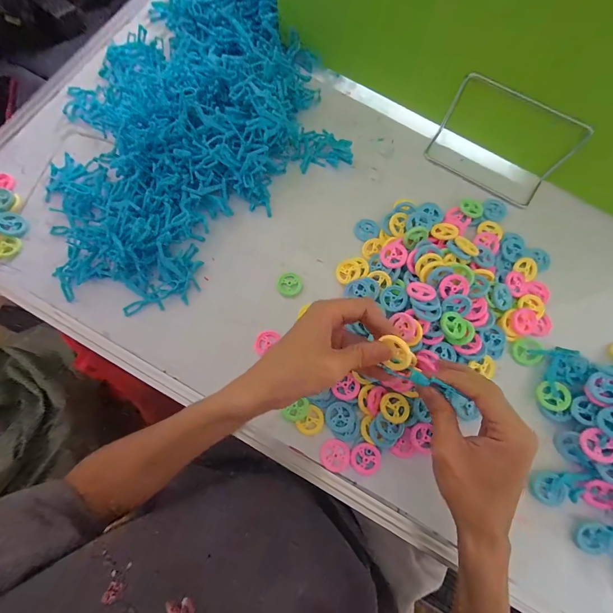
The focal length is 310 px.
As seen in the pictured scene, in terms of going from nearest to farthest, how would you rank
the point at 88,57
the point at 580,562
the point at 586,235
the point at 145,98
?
the point at 580,562
the point at 145,98
the point at 586,235
the point at 88,57

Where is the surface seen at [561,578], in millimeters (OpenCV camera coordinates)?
(242, 258, 298)

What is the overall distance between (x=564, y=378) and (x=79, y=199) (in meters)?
0.59

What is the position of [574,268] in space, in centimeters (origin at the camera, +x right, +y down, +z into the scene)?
(37.0, -5.2, 43.4)

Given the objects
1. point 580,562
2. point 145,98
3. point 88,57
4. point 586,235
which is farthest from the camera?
point 88,57

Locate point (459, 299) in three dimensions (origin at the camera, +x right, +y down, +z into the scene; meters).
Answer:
(0.162, -0.007, 0.333)

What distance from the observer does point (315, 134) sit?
0.42m

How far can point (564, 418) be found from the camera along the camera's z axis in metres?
0.32

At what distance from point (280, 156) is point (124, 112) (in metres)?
0.19

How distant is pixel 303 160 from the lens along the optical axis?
0.41 m

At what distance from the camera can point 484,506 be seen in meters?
0.22

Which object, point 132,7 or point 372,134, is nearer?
point 372,134

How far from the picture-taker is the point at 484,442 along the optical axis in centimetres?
22.6

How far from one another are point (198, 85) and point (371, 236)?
0.932 ft

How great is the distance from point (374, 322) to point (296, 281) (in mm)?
139

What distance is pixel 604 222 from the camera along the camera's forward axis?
1.333 ft

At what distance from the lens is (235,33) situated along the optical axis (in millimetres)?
417

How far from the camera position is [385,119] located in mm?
435

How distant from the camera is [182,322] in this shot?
392mm

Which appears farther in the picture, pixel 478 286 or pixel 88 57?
pixel 88 57

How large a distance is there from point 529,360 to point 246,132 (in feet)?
1.34

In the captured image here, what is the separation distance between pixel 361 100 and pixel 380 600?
2.124 feet

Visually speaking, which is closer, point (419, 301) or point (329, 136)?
point (419, 301)
